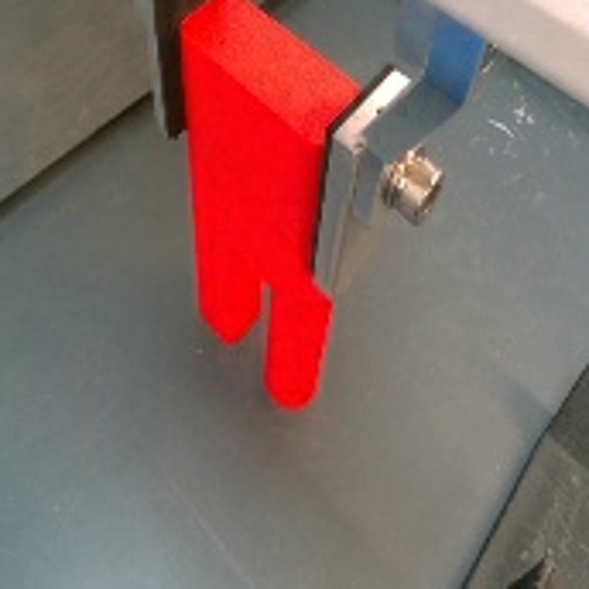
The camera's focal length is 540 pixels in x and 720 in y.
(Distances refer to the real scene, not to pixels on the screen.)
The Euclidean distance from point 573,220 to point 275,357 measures 158 millimetres.
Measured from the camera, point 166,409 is 196 millimetres away.
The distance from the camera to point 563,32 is 64 millimetres.
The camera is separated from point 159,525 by 177 millimetres.
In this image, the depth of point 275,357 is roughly 181 millimetres.
